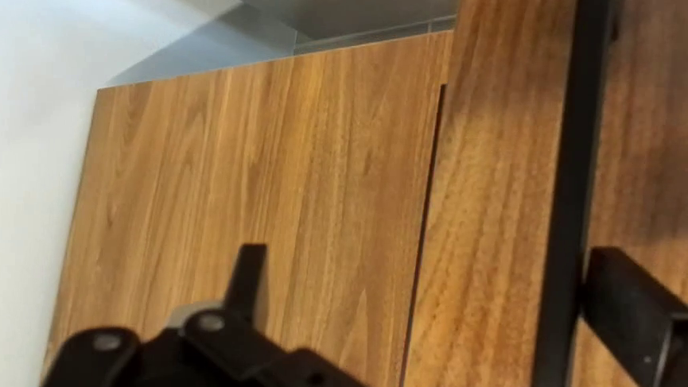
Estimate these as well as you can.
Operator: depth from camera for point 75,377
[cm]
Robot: Estimated at 9.5 centimetres.
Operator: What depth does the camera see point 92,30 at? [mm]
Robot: 754 millimetres.
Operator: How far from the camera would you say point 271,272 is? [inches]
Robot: 18.7 inches, roughly.
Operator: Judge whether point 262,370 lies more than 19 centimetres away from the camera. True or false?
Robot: false
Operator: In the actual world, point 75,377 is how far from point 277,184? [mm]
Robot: Estimated: 396 millimetres.
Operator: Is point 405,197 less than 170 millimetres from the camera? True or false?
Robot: false
